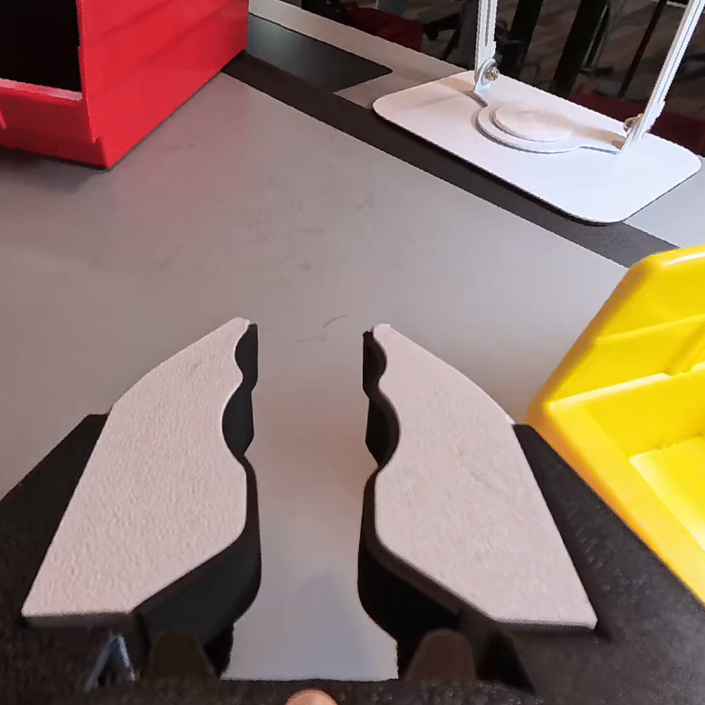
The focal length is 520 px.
is point column 37, row 499 nearer to camera compared to point column 419, row 372
(yes/no)
yes

What is the depth value of point column 639, row 20 in millimeters?
3346 mm

I'd like the distance from the camera to point column 78, row 618. [millimeters]
59 mm

